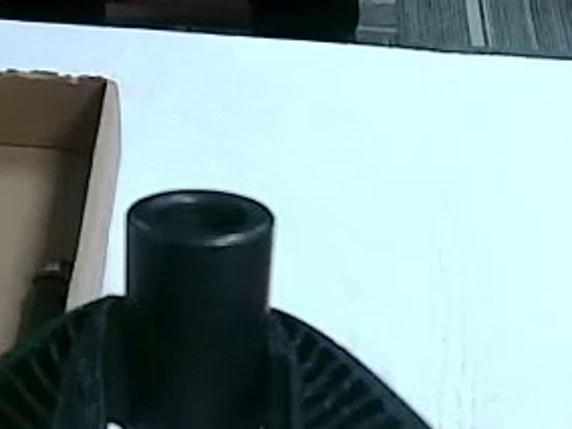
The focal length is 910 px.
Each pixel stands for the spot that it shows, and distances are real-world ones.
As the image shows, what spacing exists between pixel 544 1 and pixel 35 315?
1199 mm

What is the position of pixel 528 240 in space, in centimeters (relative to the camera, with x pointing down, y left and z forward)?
(1.1, -10.6, 40.9)

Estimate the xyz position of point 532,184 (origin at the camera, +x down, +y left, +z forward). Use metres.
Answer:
(-0.014, -0.113, 0.425)

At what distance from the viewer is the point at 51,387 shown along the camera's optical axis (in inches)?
4.63

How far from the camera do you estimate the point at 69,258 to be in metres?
0.383

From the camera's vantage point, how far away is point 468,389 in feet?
1.210

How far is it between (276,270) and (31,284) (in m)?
0.104

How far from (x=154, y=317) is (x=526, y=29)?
1.321m

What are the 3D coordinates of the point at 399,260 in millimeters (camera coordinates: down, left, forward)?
(20, -49, 398)

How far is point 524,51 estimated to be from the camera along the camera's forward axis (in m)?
1.347

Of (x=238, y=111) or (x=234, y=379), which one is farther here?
(x=238, y=111)

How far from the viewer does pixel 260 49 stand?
458 mm

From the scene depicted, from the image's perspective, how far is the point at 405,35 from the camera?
1.360m

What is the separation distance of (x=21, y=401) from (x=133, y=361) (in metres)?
0.028

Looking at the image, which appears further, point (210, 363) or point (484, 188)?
point (484, 188)

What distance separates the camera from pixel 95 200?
13.50 inches

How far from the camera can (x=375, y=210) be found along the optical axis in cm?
41.1

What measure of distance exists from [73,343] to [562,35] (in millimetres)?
1340

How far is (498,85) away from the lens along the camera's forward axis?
456 mm
